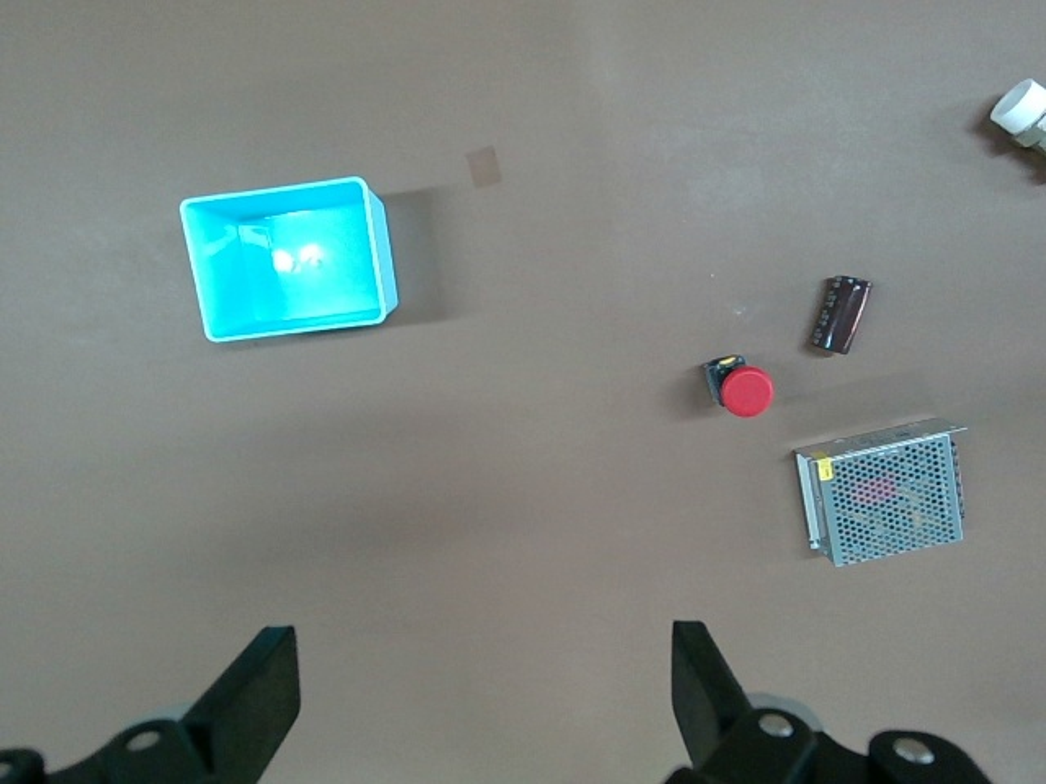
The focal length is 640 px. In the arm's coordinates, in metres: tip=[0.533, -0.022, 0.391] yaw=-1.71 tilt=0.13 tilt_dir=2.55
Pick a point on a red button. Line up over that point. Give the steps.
Red button: at (747, 394)
Where the gripper would land: (541, 379)
Gap right in the picture ≈ 0.158 m
Gap up in the picture ≈ 0.000 m
Picture right, in the arm's axes = (cos(yaw), sin(yaw)) = (cos(-1.71), sin(-1.71)) = (-0.139, -0.990)
Picture up, in the arm's axes = (-sin(yaw), cos(yaw)) = (0.990, -0.139)
Move = gap right × picture right + gap up × picture up = 0.158 × (-0.139, -0.990) + 0.000 × (0.990, -0.139) = (-0.022, -0.156) m
Goal = tip + move = (0.533, -0.022) + (-0.022, -0.156) = (0.511, -0.178) m
Distance to move = √((-0.022)² + (-0.156)²) = 0.158 m
Already lined up (within 0.02 m)? 0.158 ≥ 0.02, so no
